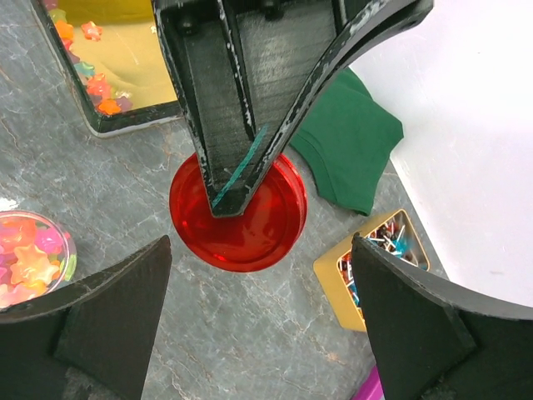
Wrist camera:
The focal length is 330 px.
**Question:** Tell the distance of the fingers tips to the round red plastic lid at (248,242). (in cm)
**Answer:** Something like 0.6 centimetres.

